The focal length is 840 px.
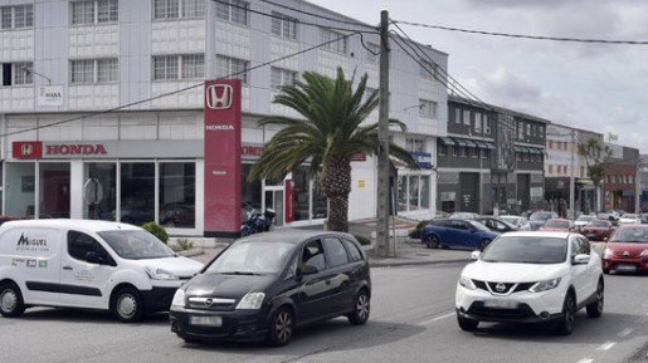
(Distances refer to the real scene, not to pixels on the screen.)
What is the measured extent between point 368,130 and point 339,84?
6.53 feet

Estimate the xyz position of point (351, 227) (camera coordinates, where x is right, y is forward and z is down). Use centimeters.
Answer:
(151, 4592, 253)

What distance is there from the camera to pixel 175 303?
1180 centimetres

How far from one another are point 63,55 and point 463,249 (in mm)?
20655

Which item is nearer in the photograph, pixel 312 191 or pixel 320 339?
pixel 320 339

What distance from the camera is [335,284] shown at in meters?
13.1

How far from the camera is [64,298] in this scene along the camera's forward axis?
49.6 ft

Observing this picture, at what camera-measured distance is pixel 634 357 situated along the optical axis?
10487mm

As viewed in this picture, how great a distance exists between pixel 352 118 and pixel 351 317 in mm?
17592

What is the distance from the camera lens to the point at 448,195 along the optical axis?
2560 inches

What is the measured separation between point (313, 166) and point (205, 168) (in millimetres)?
4243

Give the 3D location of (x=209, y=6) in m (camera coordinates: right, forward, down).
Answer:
(-4.92, 37.82, -7.59)

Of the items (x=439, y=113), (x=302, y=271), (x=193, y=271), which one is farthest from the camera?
(x=439, y=113)

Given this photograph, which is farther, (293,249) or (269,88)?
(269,88)

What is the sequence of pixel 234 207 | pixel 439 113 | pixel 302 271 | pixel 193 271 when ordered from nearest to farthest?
pixel 302 271 → pixel 193 271 → pixel 234 207 → pixel 439 113

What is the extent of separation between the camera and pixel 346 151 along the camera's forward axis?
3047 cm

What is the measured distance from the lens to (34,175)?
43004 mm

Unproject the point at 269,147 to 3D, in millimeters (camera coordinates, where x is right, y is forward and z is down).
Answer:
(-1938, 31092, -1224)

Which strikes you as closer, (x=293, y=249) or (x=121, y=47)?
(x=293, y=249)

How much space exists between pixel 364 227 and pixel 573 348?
117 ft

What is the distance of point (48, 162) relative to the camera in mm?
42467

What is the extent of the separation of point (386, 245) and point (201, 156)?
1119 centimetres

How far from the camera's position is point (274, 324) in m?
11.5
